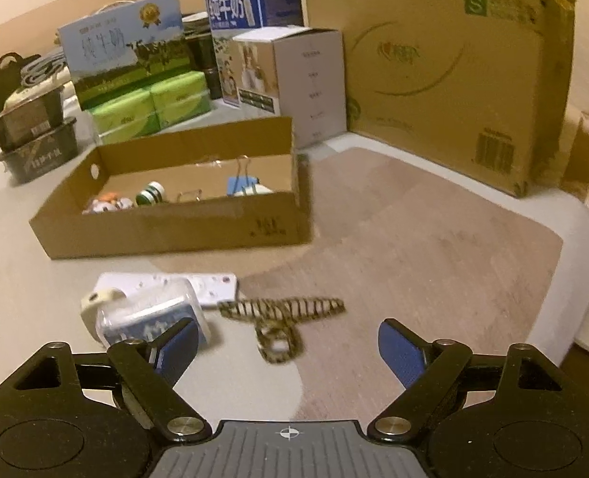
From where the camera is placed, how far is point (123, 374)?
0.072 metres

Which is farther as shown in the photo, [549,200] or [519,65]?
[549,200]

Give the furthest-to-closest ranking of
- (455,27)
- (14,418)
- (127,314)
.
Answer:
(455,27) > (127,314) > (14,418)

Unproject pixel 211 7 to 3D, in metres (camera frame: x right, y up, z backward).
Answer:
(-0.174, 0.493, -0.621)

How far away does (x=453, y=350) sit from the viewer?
0.085m

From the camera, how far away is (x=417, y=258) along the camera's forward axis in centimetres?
33.2

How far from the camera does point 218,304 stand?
30.3 centimetres

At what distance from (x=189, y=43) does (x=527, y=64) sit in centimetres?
69.1

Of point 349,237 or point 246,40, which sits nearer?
point 349,237

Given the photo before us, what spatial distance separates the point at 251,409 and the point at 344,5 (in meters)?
0.529

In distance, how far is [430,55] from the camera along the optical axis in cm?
38.6

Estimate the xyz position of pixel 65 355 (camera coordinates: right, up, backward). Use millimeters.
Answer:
(-58, -30, -73)

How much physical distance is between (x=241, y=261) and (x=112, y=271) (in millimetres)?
151

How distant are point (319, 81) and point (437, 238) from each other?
0.301m

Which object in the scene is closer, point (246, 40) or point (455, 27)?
point (455, 27)

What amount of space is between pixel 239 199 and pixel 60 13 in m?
1.702

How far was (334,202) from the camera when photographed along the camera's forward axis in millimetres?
419

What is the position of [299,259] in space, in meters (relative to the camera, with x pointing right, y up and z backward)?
(0.005, -0.020, -0.350)

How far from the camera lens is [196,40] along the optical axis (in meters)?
0.709

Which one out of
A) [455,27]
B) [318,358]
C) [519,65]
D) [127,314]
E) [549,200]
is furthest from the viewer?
[549,200]

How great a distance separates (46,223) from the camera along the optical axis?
0.345 metres

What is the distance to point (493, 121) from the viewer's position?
1.203 ft

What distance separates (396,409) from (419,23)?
45.8 cm
